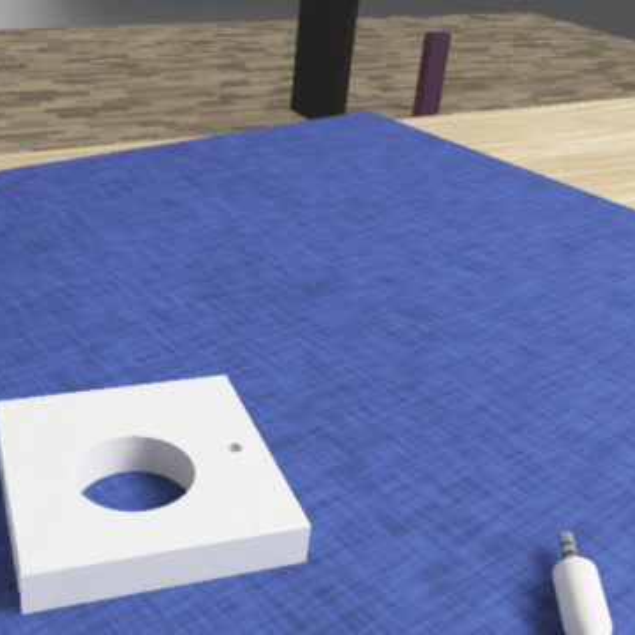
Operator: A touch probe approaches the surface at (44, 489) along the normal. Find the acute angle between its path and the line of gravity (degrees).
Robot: 0
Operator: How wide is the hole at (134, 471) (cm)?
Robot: 3.2
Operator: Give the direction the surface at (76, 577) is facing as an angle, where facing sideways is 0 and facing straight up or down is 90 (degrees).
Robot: 0
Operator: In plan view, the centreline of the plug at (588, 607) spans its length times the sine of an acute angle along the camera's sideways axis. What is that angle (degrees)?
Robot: 1
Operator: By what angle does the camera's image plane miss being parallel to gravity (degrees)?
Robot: 28
